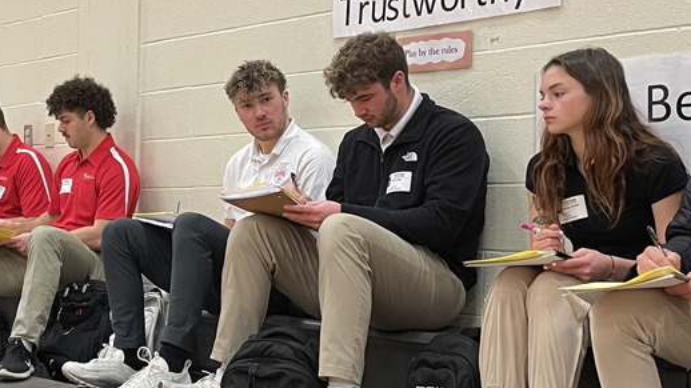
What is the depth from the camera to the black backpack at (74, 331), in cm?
344.1
